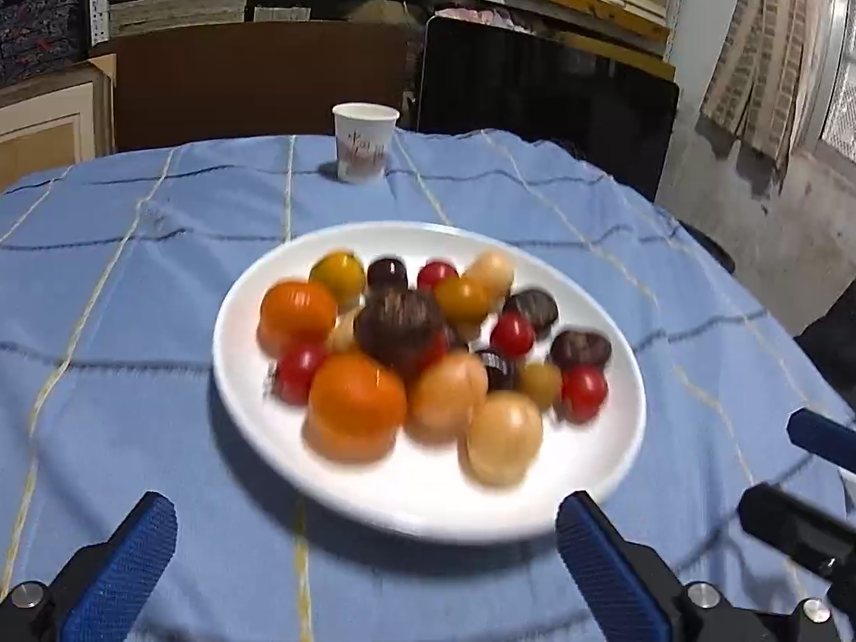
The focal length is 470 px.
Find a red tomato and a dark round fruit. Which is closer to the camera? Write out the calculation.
Red tomato: pixel (584, 386), depth ≈ 24.9 cm
Dark round fruit: pixel (534, 304), depth ≈ 30.1 cm
Compare the depths: 24.9 < 30.1
Closer: red tomato
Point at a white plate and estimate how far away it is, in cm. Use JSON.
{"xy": [420, 492], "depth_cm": 21.7}
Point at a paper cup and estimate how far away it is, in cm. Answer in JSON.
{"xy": [361, 125], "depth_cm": 44.0}
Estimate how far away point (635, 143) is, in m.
1.328
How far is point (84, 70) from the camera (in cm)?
89.9
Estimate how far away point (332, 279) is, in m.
0.288
